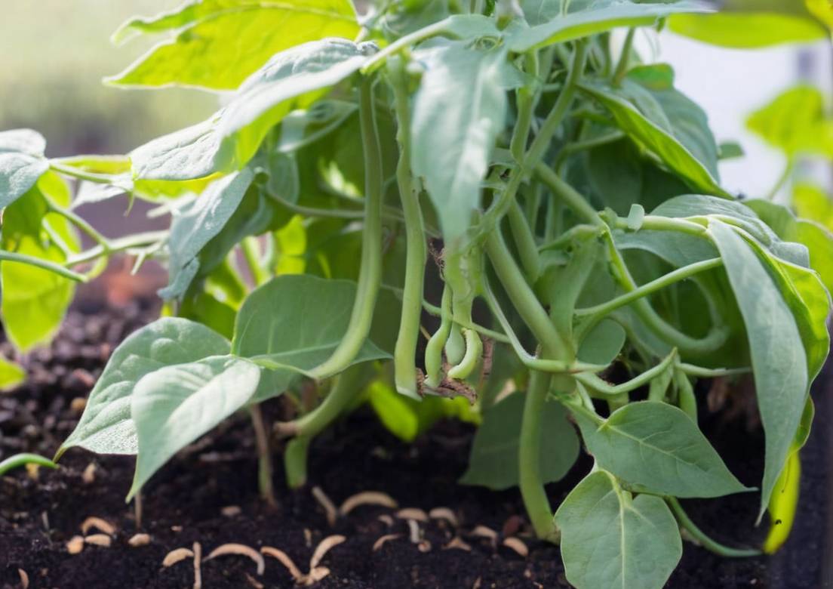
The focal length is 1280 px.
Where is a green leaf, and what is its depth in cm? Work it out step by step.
Location: (768, 351)
Endpoints: (723, 223), (766, 508)
Apparent size = sqrt((766 - 723)^2 + (508 - 223)^2) = 288 px
Real size: about 9.8 cm
Distance from the camera = focal length * real size / apparent size = 1280 * 9.8 / 288 = 43.6 cm
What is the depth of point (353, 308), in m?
0.534
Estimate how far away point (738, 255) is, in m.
0.449
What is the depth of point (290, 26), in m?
0.587
